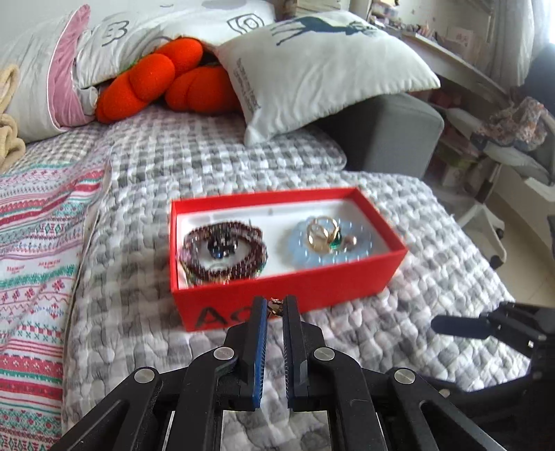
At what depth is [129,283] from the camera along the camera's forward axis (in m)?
0.199

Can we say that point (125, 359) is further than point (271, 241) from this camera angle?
No

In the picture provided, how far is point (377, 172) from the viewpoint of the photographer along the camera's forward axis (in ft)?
1.487

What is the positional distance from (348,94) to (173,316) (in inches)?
16.54

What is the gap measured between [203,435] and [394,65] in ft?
1.710

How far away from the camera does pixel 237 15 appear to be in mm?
587

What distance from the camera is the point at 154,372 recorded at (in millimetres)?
65

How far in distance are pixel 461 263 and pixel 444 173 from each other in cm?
123.9

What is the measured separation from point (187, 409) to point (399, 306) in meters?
0.215

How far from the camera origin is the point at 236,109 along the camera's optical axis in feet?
1.829

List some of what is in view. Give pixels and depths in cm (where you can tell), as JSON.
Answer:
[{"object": "small gold earring", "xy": [276, 307]}, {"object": "red box", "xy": [347, 288], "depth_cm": 19.5}]

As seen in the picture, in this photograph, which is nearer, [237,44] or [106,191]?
[106,191]

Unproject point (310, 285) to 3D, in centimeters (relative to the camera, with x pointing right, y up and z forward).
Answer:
(2.2, -3.6, 17.5)

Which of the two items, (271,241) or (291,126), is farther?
(291,126)

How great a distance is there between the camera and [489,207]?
1.000m

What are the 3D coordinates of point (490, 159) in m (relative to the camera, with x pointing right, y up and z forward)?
(0.983, 0.343, 0.849)

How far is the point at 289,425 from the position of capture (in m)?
0.134

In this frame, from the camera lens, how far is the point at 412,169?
473 mm
